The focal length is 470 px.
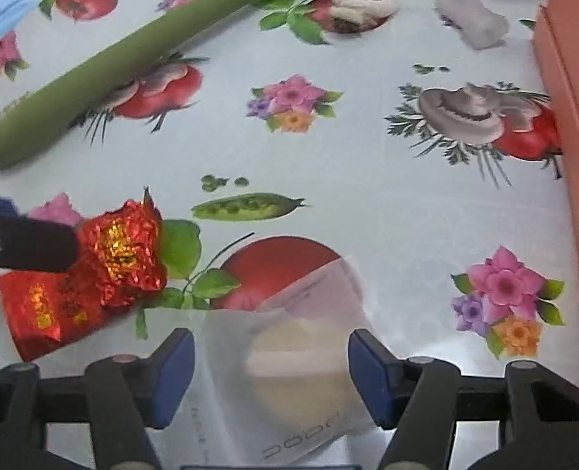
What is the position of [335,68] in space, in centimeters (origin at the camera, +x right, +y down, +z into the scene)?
(3.3, -11.7, 31.6)

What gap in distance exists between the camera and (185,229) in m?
0.24

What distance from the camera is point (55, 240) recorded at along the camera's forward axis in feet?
0.49

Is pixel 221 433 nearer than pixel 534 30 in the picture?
Yes

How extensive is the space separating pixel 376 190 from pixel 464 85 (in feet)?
0.39

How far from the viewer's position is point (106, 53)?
1.001 ft

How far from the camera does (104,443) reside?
69 millimetres

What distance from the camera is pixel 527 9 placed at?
0.36m

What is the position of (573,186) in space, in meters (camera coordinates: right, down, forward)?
(0.165, -0.028, 0.235)

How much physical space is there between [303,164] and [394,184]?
0.174 ft

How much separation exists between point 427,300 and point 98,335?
16.1 centimetres

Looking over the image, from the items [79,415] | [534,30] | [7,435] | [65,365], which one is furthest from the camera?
[534,30]

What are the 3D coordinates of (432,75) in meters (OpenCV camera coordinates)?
(0.101, -0.112, 0.307)

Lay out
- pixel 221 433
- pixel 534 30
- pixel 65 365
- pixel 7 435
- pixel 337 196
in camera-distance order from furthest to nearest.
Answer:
pixel 534 30, pixel 337 196, pixel 65 365, pixel 221 433, pixel 7 435

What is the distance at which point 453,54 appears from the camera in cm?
32.0

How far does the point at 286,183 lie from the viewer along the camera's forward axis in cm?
25.9

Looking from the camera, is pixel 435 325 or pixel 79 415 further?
pixel 435 325

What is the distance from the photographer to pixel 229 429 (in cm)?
18.2

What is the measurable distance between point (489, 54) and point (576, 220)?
16.3cm

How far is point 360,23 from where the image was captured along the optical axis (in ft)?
1.07

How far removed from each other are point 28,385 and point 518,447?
0.09m

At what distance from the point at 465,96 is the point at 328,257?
0.521 ft

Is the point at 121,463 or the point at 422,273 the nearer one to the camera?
the point at 121,463
